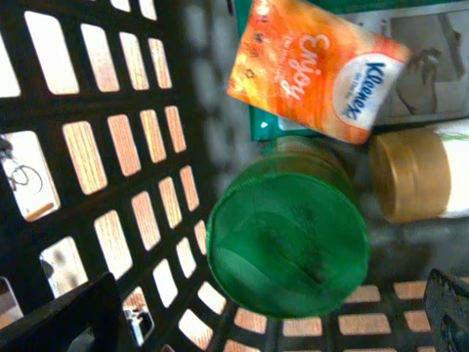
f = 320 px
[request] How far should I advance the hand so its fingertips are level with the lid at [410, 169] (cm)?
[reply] Approx. 6.1 centimetres.
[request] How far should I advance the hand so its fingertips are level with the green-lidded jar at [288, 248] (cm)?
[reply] Approx. 2.5 centimetres.
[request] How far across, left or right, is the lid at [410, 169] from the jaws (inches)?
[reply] Right: 2.5 inches.
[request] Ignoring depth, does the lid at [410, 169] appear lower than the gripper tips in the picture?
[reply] No.
